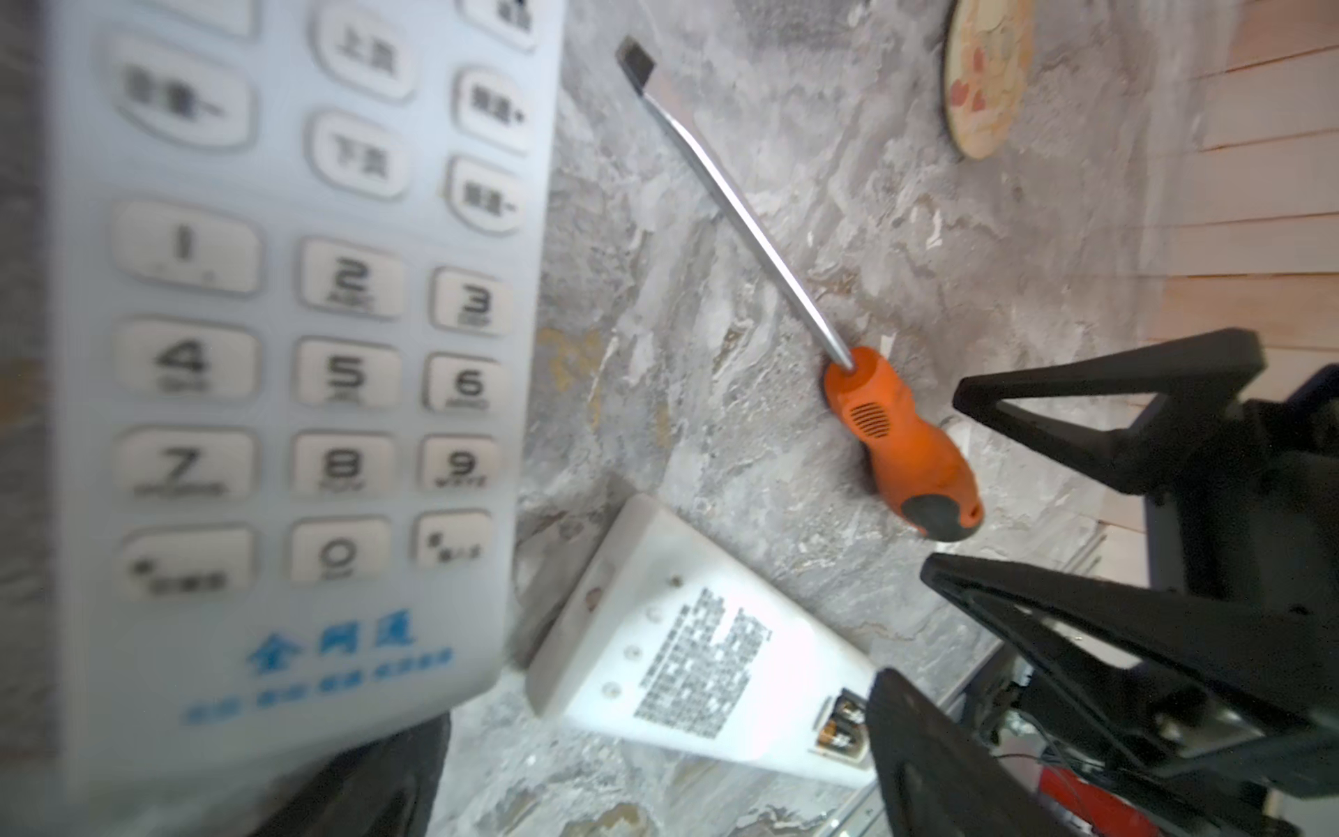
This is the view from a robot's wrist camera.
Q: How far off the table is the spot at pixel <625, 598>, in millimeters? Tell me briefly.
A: It's 15 mm up.
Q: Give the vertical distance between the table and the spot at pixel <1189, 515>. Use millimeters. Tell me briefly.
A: Its height is 82 mm.
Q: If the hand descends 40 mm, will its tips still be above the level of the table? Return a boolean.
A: False.
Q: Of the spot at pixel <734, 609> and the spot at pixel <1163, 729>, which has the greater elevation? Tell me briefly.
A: The spot at pixel <1163, 729> is higher.
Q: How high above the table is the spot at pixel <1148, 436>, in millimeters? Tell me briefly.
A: Its height is 66 mm.
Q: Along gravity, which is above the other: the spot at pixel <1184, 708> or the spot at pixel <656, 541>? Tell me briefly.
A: It's the spot at pixel <1184, 708>.
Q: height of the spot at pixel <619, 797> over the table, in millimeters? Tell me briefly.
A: Its height is 0 mm.
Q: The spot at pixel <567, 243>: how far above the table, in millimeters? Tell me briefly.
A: Its height is 0 mm.
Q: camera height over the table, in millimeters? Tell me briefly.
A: The camera is at 90 mm.
